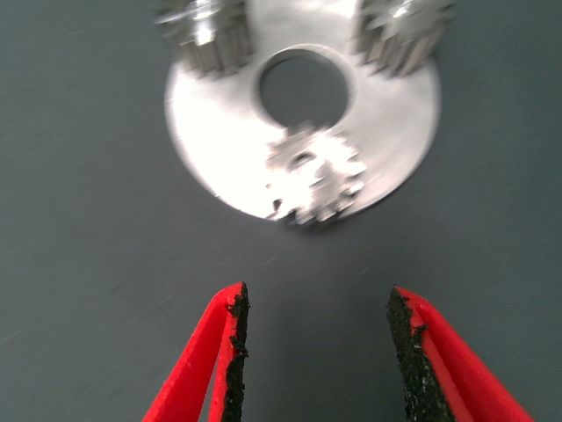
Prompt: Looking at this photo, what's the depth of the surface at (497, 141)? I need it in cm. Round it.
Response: 19 centimeters

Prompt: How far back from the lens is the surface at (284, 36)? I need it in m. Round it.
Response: 0.19 meters

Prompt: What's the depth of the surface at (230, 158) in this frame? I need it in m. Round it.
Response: 0.18 meters

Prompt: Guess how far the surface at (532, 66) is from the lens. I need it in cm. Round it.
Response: 20 centimeters

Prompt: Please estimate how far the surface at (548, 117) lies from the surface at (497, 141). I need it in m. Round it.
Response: 0.03 meters

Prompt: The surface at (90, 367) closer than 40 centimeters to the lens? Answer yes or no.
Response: yes

